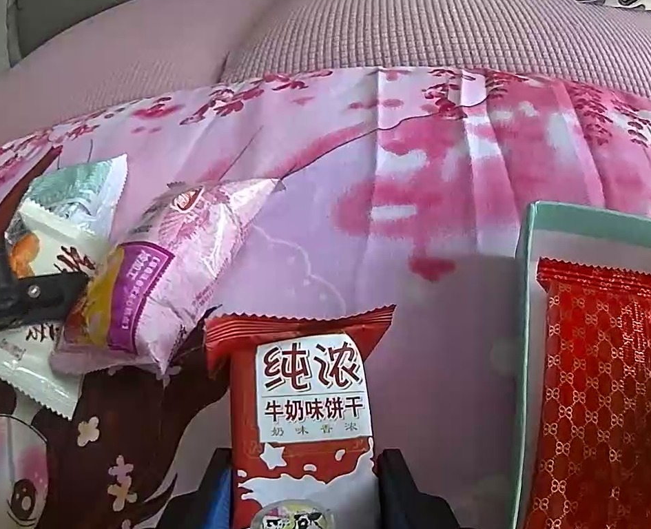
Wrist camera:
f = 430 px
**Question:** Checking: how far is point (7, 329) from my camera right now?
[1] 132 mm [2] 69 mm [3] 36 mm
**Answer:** 1

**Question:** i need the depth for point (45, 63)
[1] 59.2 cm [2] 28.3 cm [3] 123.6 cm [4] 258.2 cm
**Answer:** 1

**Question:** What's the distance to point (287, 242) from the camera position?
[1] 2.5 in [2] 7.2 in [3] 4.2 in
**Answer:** 2

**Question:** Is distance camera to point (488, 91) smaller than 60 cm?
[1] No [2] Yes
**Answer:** 2

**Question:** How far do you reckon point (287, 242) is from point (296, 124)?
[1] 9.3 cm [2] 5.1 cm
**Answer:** 1

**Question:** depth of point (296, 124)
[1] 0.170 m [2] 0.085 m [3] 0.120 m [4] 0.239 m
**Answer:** 4

